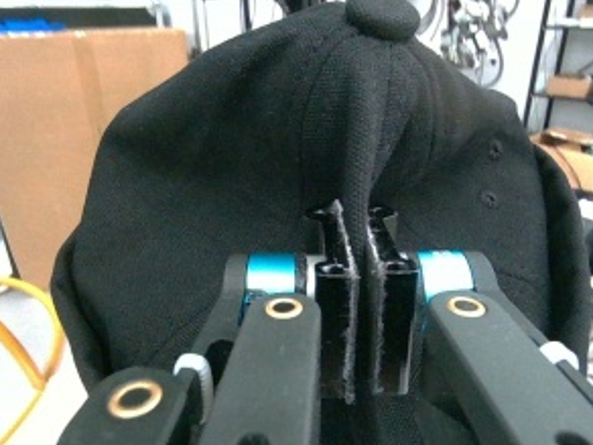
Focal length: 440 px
From where this photo was taken, how far away is the surface at x=130, y=269?
The camera is 16.1 cm from the surface at x=130, y=269.
Give me the range from the camera to the baseball cap located at x=277, y=161.
Maybe 15.2 cm.
Can you tell how far the surface at x=256, y=326 is from the camera?
It's about 6.6 cm away.
Which is further off, the surface at x=163, y=214 or the surface at x=51, y=246?
the surface at x=51, y=246
